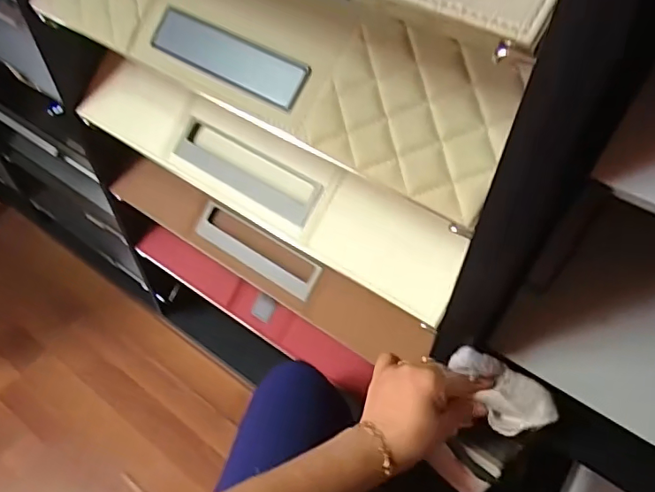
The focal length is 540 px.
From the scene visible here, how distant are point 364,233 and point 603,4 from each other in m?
0.33

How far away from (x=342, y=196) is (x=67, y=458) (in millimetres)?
752

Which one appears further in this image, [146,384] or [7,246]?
[7,246]

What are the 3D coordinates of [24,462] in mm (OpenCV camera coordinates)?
(-543, 387, 943)

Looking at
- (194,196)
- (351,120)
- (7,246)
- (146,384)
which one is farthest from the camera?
(7,246)

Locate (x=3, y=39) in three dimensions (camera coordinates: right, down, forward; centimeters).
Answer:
(-57.9, -37.0, 94.1)

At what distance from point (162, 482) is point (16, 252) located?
0.69 metres

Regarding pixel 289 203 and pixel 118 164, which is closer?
pixel 289 203

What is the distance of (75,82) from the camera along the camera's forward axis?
680mm

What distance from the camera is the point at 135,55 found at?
528mm

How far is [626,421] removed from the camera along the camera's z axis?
495 millimetres

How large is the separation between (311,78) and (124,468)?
0.86 m

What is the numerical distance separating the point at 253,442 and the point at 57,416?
1.717 ft

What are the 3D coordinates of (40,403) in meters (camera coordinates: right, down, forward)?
(-0.505, 0.276, 0.925)

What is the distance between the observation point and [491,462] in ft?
2.49

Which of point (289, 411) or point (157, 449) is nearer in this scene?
point (289, 411)

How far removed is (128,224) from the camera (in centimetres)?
91.0

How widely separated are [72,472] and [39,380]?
0.627 feet

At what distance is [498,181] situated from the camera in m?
0.35

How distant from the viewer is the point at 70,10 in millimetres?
564

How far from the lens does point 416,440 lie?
1.464ft

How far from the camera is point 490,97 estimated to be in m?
0.41

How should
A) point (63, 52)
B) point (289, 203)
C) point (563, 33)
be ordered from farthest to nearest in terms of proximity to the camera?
point (63, 52)
point (289, 203)
point (563, 33)
